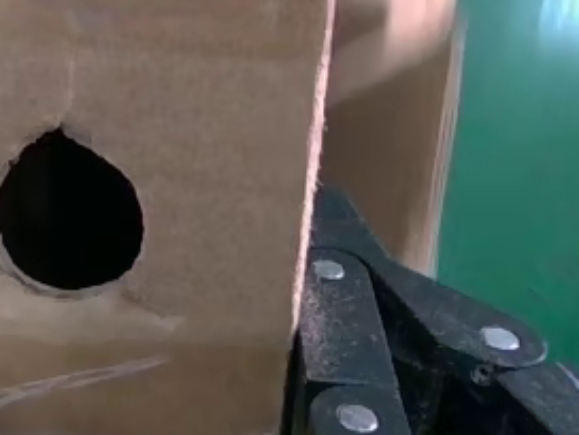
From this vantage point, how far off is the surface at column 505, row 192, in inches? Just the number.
22.1

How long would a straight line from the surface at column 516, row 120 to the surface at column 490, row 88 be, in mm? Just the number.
23

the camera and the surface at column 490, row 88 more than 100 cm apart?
no

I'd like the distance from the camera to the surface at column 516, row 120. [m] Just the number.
0.563

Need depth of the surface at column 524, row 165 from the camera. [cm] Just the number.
56.5

